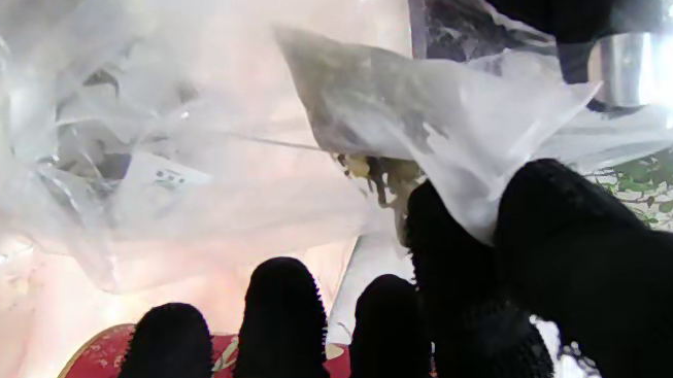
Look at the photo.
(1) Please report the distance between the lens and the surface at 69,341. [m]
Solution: The camera is 0.285 m from the surface at 69,341.
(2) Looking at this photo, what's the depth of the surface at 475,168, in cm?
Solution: Roughly 9.6 cm from the viewpoint.
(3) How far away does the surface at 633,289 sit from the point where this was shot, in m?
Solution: The depth is 0.065 m.
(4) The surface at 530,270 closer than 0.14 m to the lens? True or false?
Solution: true
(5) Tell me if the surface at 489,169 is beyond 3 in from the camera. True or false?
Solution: true
